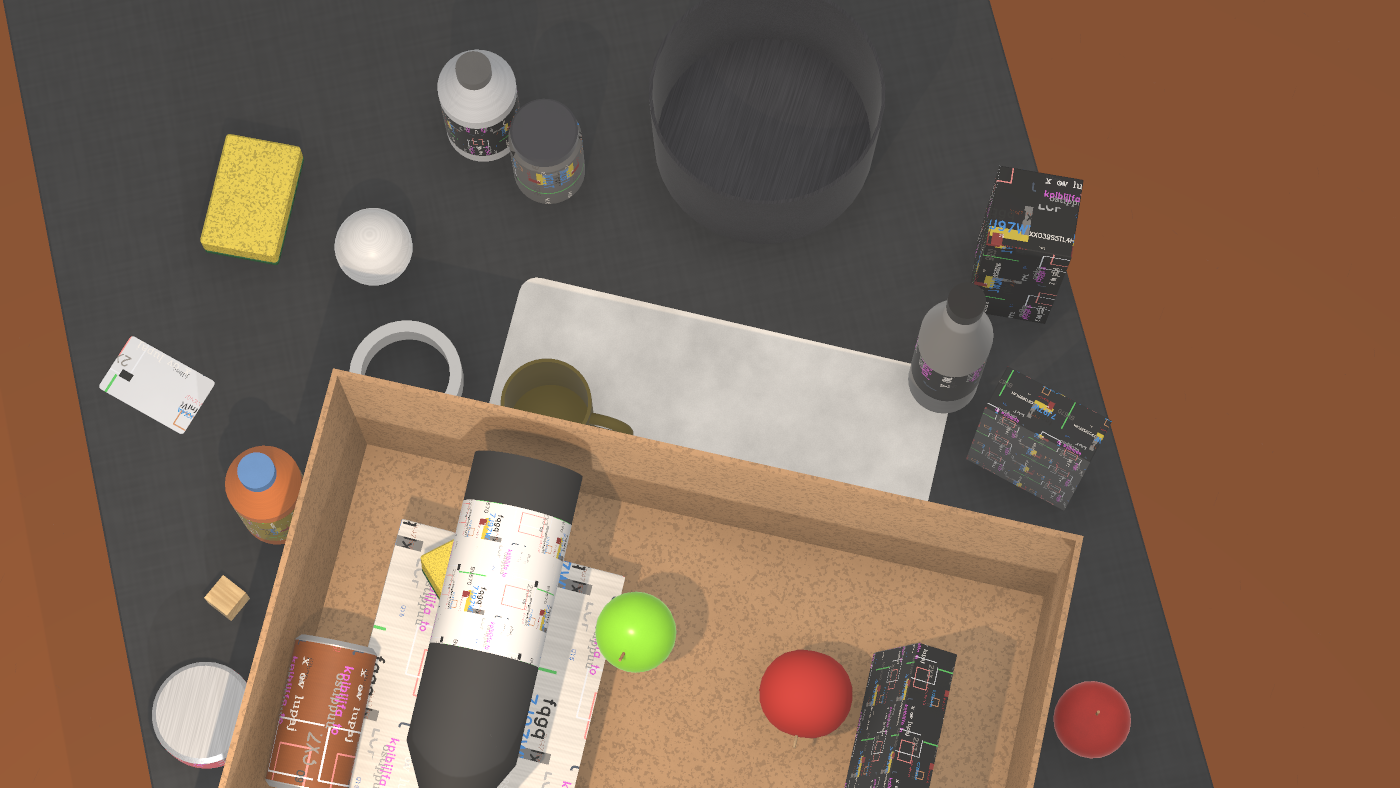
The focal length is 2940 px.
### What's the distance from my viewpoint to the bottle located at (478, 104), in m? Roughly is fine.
2.5 meters

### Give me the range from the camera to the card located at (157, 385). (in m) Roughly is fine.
2.5 meters

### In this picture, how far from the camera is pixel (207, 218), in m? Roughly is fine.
2.5 meters

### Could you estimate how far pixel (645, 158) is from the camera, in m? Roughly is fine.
2.6 meters

